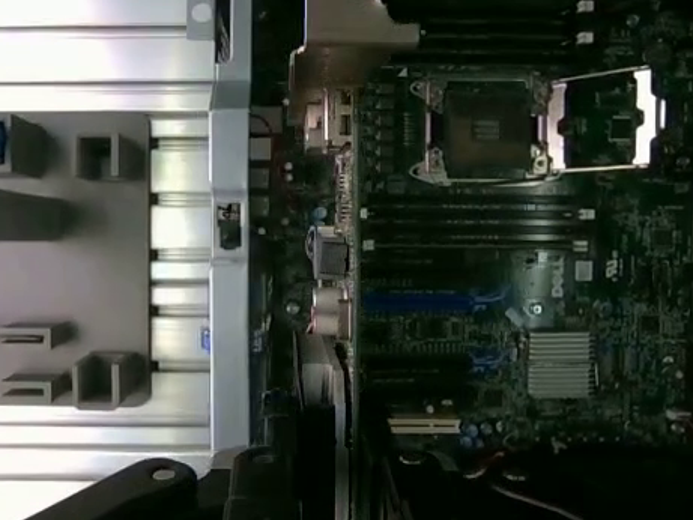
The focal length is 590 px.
> how far away is the spot at pixel x=433, y=391 from the camera in this shot
In centimetres, please. Leave out the unit.
41.1
> camera to the spot at pixel x=15, y=397 distance pls
In centimetres, please. Leave out the unit.
38.0
> What's the camera depth reading for the spot at pixel x=648, y=310? In centimetres, please. Leave out the unit.
42.1
> i need the depth for the spot at pixel x=438, y=295
In centimetres, please. Leave out the unit.
40.7
> What is the depth value of the spot at pixel x=629, y=256? In centimetres, please. Leave out the unit.
41.8
> please estimate depth for the spot at pixel x=182, y=251
In centimetres, please. Leave out the unit.
41.2
